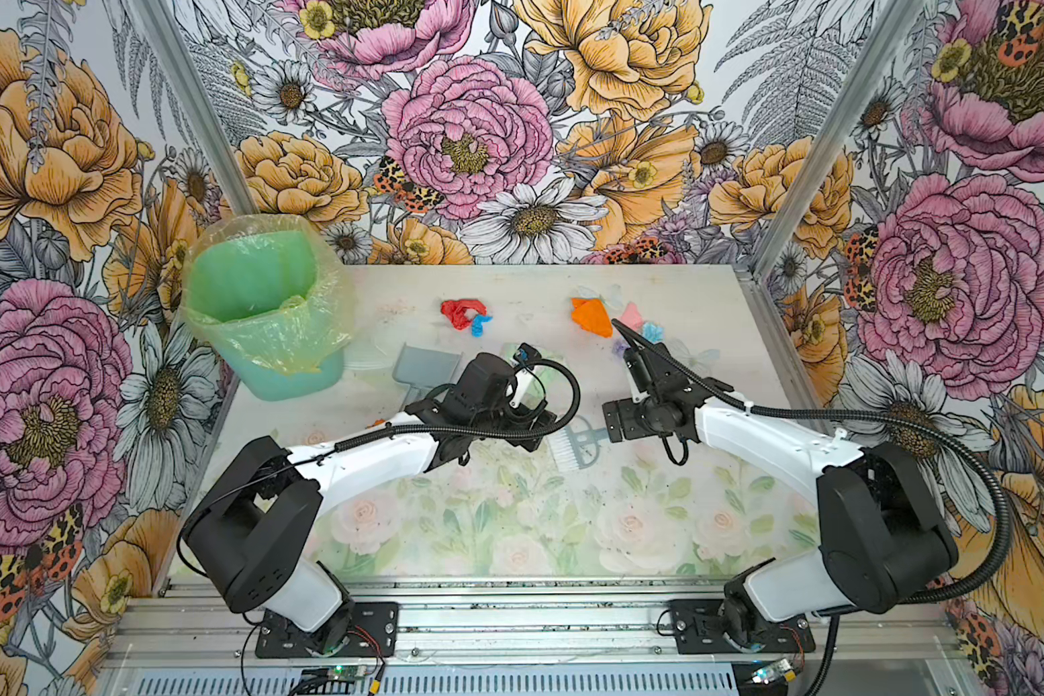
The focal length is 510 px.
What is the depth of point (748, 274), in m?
1.271
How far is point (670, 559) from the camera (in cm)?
82.8
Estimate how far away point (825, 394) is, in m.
1.050
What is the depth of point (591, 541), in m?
0.842
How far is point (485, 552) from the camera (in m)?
0.824
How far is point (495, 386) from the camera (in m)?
0.677
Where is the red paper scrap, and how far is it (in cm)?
(454, 309), 109.6 cm
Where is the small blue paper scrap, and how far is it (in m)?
(476, 327), 1.109 m
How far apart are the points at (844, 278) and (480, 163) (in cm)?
75.5
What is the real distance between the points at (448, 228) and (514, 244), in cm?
16.2
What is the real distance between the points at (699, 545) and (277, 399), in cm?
80.9
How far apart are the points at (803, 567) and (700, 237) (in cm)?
82.6
